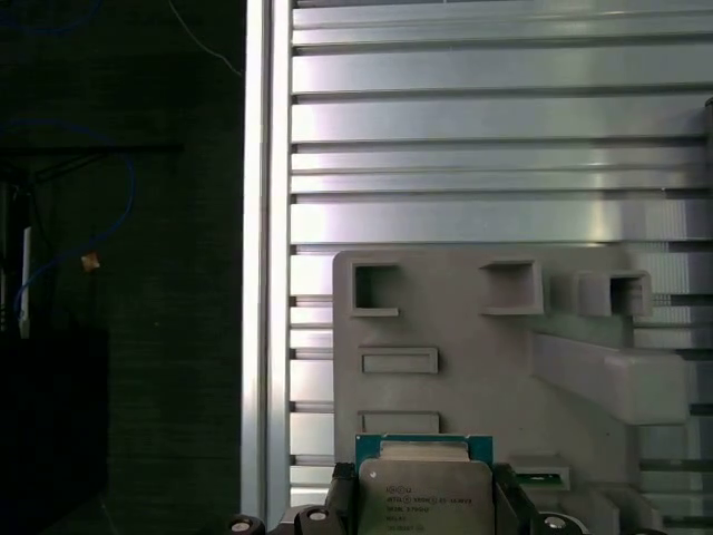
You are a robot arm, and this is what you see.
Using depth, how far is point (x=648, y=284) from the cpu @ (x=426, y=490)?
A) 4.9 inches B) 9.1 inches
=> B)
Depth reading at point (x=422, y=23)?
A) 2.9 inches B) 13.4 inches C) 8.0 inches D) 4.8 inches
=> B)
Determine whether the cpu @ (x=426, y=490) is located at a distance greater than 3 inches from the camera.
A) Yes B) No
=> A)
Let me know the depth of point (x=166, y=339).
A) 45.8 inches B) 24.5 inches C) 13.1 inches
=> A)
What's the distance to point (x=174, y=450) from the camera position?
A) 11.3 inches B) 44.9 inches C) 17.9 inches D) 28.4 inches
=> B)
